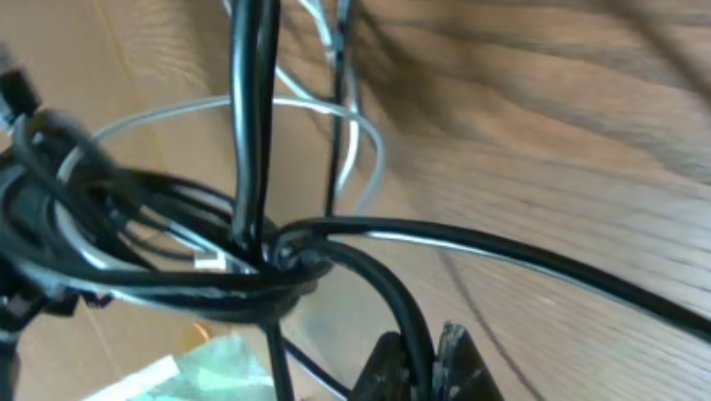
Question: In this image, which is closer: point <678, 202> or point <74, 0>?
Answer: point <678, 202>

Question: Guess how far point <283, 198> is from the lens. Answer in cm. Just the number.
Answer: 40.2

Question: which one is more distant point <177, 76> or point <697, 136>
Answer: point <177, 76>

Question: What distance separates point <484, 34> from the camera? Answer in cm. Just the number.
Answer: 15.7

Question: the depth at point <554, 393>? Answer in cm. Just the number.
Answer: 20.2

